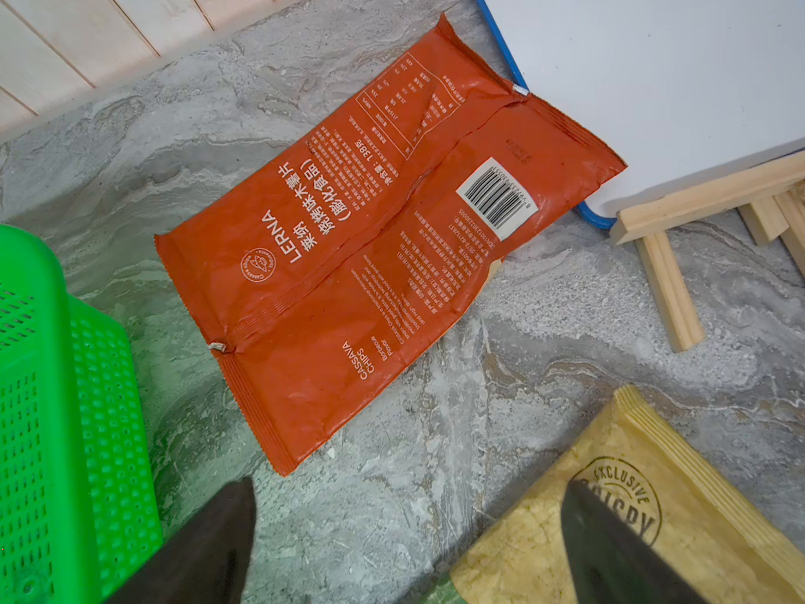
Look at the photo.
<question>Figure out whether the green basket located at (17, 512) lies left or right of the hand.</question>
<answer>left</answer>
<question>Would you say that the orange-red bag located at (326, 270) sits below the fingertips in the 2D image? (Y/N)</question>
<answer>N</answer>
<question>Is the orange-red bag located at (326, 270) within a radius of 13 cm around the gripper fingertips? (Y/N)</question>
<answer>N</answer>
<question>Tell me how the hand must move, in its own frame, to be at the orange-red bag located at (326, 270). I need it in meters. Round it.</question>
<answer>left: 0.06 m, then down: 0.04 m, then forward: 0.20 m</answer>
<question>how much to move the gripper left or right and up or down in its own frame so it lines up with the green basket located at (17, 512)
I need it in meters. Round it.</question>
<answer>left: 0.27 m, then down: 0.16 m</answer>
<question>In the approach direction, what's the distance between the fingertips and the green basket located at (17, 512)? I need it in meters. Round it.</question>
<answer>about 0.11 m</answer>
